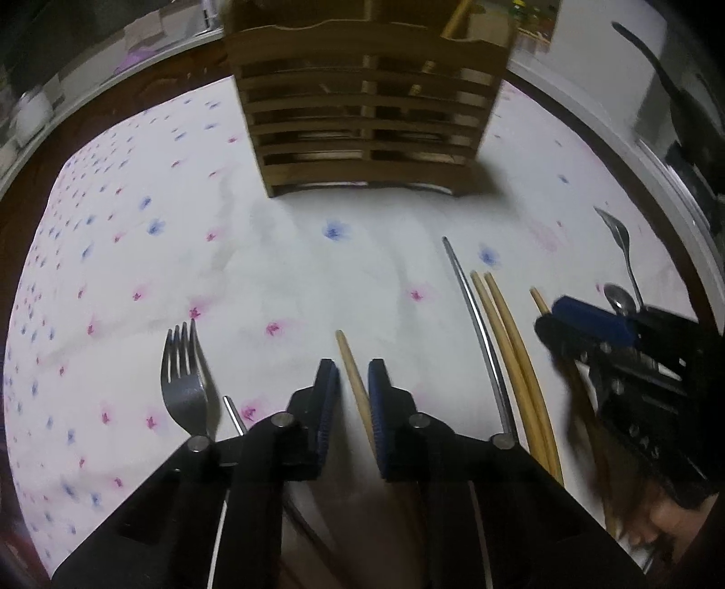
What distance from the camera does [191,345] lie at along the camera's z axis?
125 mm

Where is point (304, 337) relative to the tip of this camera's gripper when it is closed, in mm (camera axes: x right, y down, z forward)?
(-21, -16, 1)

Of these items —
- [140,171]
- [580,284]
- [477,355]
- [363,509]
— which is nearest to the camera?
[363,509]

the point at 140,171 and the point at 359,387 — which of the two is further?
the point at 140,171

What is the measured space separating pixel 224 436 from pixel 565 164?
0.39 m

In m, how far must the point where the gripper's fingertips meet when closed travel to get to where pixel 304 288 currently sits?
0.05

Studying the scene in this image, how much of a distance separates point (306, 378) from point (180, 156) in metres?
0.24

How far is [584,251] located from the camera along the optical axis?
0.16m

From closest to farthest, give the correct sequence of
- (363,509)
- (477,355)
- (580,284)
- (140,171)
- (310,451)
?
(310,451)
(363,509)
(477,355)
(580,284)
(140,171)

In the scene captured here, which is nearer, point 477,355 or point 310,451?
point 310,451

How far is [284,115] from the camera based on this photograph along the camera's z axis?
0.13m

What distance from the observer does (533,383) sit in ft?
0.39

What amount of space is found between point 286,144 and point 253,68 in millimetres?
52

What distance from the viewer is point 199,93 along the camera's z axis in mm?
281

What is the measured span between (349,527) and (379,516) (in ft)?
0.04

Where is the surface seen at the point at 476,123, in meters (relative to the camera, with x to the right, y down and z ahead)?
(0.075, -0.103, 0.130)

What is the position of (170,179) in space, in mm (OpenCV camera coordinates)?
(-155, -103, 191)

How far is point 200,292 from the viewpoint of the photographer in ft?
0.46

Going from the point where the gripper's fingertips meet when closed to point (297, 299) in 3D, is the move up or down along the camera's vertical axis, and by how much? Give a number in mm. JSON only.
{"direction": "up", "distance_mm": 34}

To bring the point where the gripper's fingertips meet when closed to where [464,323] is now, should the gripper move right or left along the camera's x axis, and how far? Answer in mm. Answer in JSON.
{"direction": "right", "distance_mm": 60}

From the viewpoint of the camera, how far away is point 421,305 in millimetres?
141

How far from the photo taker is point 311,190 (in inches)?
6.98

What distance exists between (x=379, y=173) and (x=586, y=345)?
15.7 centimetres

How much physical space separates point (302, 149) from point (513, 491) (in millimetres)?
182

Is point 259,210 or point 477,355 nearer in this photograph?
point 477,355

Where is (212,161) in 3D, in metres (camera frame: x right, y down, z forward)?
(-0.117, -0.117, 0.199)

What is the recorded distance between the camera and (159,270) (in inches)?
5.82
